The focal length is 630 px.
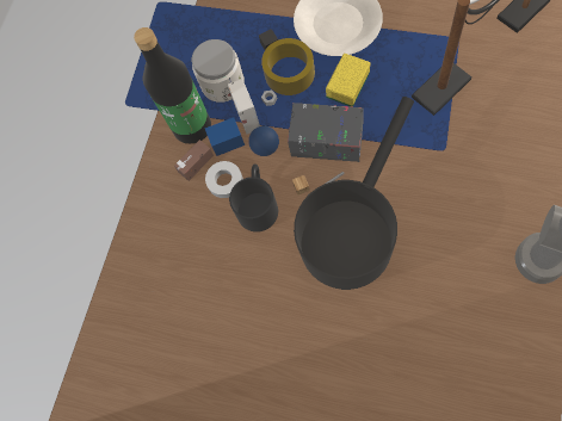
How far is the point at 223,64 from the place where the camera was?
1152 mm

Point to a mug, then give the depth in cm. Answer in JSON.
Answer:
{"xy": [254, 202], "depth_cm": 116.0}

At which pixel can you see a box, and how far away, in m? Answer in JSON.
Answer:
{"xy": [244, 105], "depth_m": 1.126}

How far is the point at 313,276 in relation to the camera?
3.628 feet

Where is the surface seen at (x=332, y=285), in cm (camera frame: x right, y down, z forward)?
(8.8, 12.8, 107.9)

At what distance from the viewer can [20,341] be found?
5.873ft

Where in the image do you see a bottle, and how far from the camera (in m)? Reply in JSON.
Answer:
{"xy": [172, 90], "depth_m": 1.035}

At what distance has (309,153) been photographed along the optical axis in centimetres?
115.7

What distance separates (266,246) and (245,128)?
22.8 cm

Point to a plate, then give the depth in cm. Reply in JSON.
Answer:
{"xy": [338, 18], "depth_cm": 126.9}

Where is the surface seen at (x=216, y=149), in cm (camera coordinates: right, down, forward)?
(-11.9, -11.3, 117.8)

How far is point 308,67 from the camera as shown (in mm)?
1188

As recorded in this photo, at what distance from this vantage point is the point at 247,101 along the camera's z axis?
112.8cm

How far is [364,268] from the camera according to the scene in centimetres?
109.8

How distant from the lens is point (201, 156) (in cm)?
116.7
